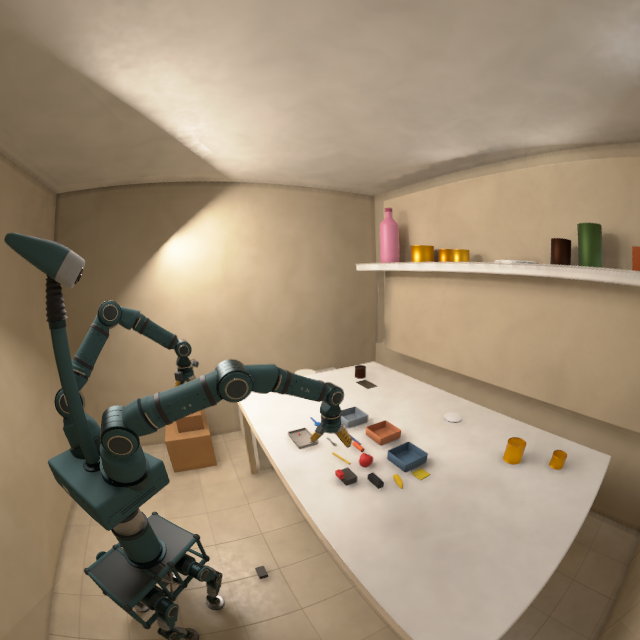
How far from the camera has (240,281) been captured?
2.522m

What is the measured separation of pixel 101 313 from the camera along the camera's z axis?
0.844m

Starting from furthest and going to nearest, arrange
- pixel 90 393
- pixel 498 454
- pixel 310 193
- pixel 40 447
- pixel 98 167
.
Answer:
pixel 310 193 → pixel 90 393 → pixel 98 167 → pixel 40 447 → pixel 498 454

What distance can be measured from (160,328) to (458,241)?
76.50 inches

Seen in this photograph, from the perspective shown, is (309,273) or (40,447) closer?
(40,447)

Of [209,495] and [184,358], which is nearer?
[184,358]

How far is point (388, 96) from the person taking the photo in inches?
41.70

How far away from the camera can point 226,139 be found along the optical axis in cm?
147.8

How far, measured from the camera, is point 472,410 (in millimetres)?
1483

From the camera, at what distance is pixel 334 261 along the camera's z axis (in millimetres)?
2929

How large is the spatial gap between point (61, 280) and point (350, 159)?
200.5cm

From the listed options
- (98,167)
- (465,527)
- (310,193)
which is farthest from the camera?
(310,193)

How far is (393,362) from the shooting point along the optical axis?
3.071 m

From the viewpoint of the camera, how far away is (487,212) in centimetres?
162.2

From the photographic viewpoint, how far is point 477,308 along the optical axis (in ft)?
5.940

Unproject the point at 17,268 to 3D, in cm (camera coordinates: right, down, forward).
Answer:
(-195.4, -33.3, 111.2)

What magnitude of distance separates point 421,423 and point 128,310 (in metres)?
1.478

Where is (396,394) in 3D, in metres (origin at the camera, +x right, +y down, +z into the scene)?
(0.499, 0.486, 1.802)

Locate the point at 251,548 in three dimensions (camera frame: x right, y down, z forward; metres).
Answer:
(-0.405, 1.352, 1.307)

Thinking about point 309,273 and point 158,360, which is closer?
point 158,360

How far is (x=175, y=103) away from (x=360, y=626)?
8.545ft

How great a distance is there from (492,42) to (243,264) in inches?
94.57

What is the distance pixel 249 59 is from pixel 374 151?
1.212 m
